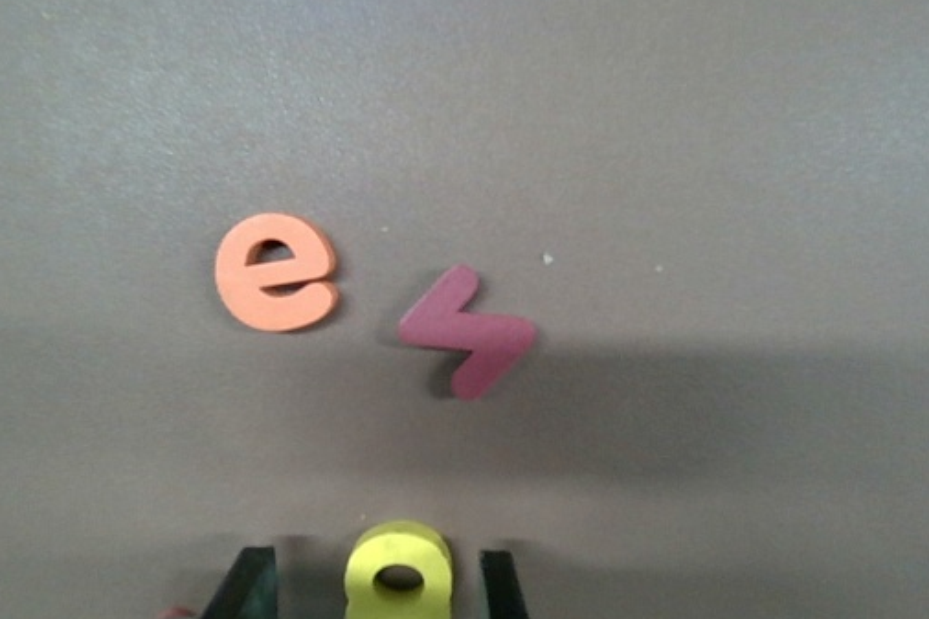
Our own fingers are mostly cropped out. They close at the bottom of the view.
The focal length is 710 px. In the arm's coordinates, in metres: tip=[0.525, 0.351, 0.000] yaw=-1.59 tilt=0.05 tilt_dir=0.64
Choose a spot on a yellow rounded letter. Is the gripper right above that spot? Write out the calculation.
Yellow rounded letter: at (397, 581)
Spot straight below the gripper: (380, 590)
Gap right in the image: about 0.004 m
Gap up in the image: about 0.000 m
Image right, in the arm's axes = (cos(yaw), sin(yaw)) = (cos(-1.59), sin(-1.59)) = (-0.019, -1.000)
Image up, in the arm's axes = (-sin(yaw), cos(yaw)) = (1.000, -0.019)
Move = gap right * image right + gap up * image up = 0.004 * (-0.019, -1.000) + 0.000 * (1.000, -0.019) = (0.000, -0.004) m
New position = tip + move = (0.525, 0.351) + (0.000, -0.004) = (0.525, 0.347) m
Distance to move = sqrt(0.000^2 + (-0.004)^2) = 0.004 m
Lined up (within 0.02 m)? 0.004 < 0.02, so yes
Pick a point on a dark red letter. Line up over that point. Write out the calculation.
Dark red letter: at (467, 331)
Spot straight below the gripper: (380, 590)
Gap right in the image: about 0.021 m
Gap up in the image: about 0.060 m
Image right, in the arm's axes = (cos(yaw), sin(yaw)) = (cos(-1.59), sin(-1.59)) = (-0.019, -1.000)
Image up, in the arm's axes = (-sin(yaw), cos(yaw)) = (1.000, -0.019)
Move = gap right * image right + gap up * image up = 0.021 * (-0.019, -1.000) + 0.060 * (1.000, -0.019) = (0.060, -0.022) m
New position = tip + move = (0.525, 0.351) + (0.060, -0.022) = (0.585, 0.329) m
Distance to move = sqrt(0.060^2 + (-0.022)^2) = 0.064 m
Already lined up (within 0.02 m)? 0.064 >= 0.02, so no
